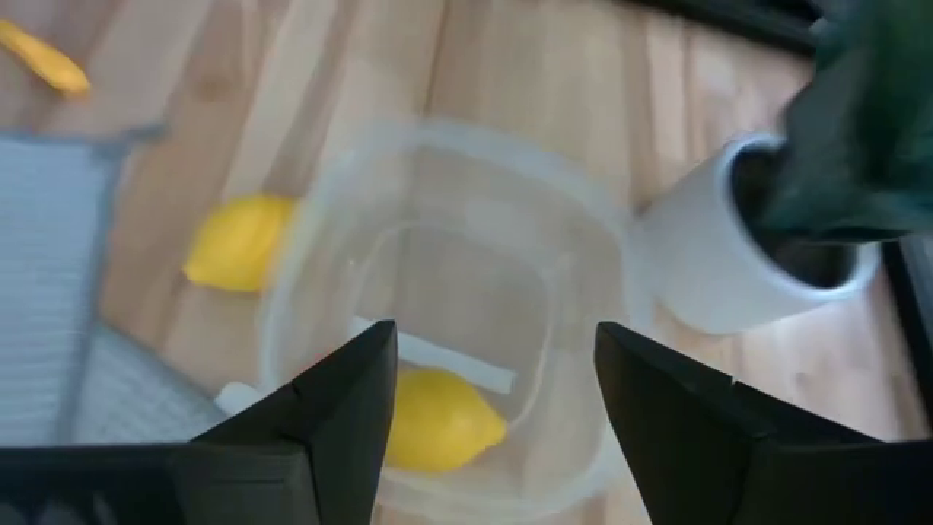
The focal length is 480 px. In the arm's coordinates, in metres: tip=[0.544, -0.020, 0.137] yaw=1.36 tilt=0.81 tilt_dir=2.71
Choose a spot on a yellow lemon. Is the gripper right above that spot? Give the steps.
Yellow lemon: at (448, 425)
Going straight down, the gripper lands at: (438, 399)
Offset right in the image ≈ 0.004 m
Offset up in the image ≈ -0.009 m
Image right, in the arm's axes = (cos(yaw), sin(yaw)) = (cos(1.36), sin(1.36)) = (0.209, 0.978)
Image up, in the arm's axes = (-sin(yaw), cos(yaw)) = (-0.978, 0.209)
Move = offset right × image right + offset up × image up = 0.004 × (0.209, 0.978) + (-0.009) × (-0.978, 0.209) = (0.010, 0.002) m
Goal = tip + move = (0.544, -0.020) + (0.010, 0.002) = (0.554, -0.018) m
Length of the move = √(0.010² + 0.002²) = 0.010 m
Lined up (within 0.02 m)? 0.010 < 0.02, so yes
